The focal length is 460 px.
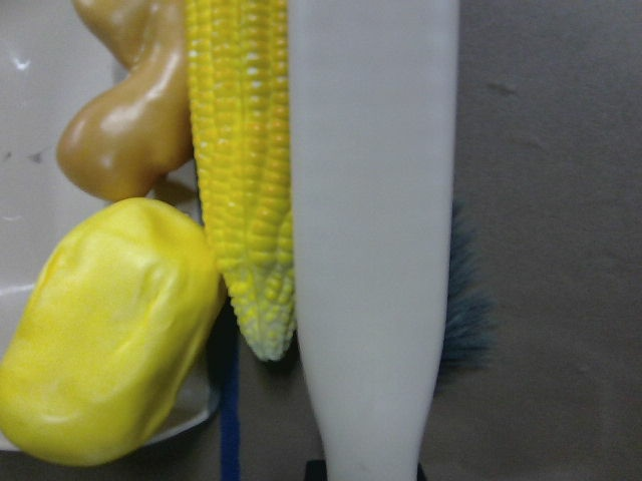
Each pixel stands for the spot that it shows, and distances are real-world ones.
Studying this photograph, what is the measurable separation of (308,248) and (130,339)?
0.228 feet

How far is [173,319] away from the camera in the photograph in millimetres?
141

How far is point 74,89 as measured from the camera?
222 millimetres

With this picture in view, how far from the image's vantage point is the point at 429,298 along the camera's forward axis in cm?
10.6

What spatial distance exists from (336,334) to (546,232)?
0.08 meters

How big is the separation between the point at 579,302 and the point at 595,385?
0.03 m

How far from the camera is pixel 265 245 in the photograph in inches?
5.31

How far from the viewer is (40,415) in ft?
0.45

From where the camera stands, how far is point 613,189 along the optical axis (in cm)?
13.8

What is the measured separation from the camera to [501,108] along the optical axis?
15.0cm

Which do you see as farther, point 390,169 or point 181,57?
point 181,57

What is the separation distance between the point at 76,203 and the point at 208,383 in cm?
10.8

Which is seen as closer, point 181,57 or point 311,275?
point 311,275

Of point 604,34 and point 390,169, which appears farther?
point 604,34

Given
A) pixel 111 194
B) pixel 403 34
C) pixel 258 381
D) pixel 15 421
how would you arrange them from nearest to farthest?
pixel 403 34 → pixel 15 421 → pixel 111 194 → pixel 258 381

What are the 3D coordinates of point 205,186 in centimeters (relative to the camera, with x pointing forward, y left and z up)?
(14.5, 3.7, 1.6)

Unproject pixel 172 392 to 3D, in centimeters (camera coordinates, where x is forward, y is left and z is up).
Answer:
(15.0, 4.9, -5.0)

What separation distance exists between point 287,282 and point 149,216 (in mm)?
50

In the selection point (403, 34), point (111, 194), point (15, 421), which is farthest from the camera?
point (111, 194)

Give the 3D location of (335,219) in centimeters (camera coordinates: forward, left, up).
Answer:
(10.3, -0.3, 0.4)

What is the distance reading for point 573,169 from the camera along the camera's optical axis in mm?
142

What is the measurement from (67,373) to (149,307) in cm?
3.1

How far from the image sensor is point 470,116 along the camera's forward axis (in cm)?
15.4
